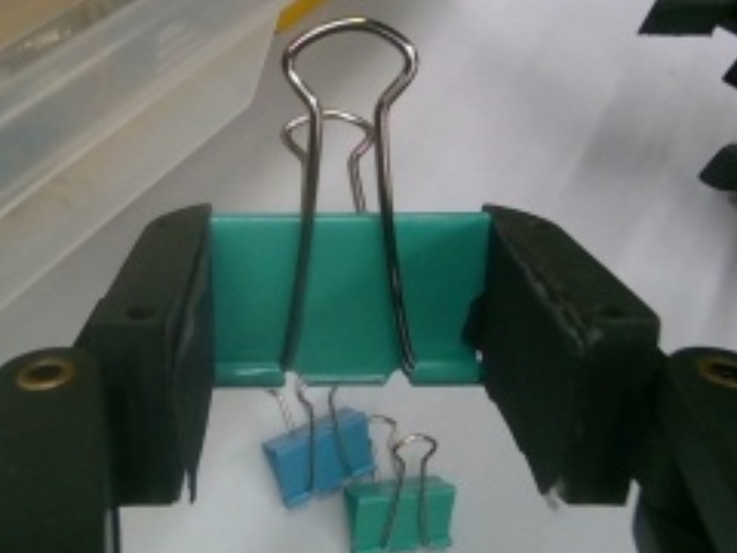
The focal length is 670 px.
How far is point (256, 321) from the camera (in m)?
0.091
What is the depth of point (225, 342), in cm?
9.1
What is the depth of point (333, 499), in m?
0.276
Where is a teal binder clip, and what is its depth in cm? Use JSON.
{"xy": [397, 523], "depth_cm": 26.4}
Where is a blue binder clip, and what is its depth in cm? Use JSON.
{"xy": [320, 456], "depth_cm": 27.0}
